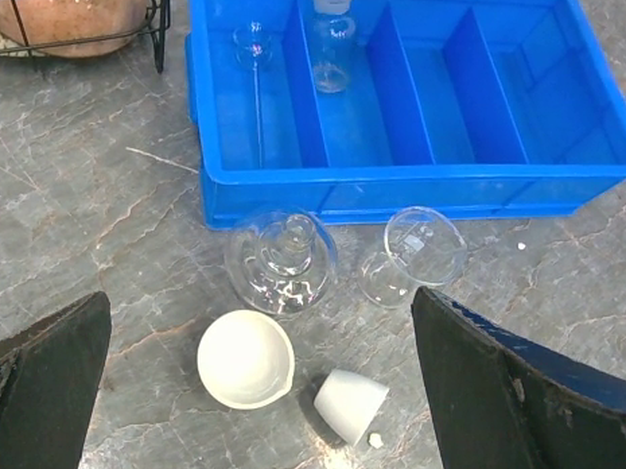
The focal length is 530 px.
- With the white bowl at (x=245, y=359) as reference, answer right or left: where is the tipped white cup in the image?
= right
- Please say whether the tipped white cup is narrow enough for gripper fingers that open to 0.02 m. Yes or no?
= No.
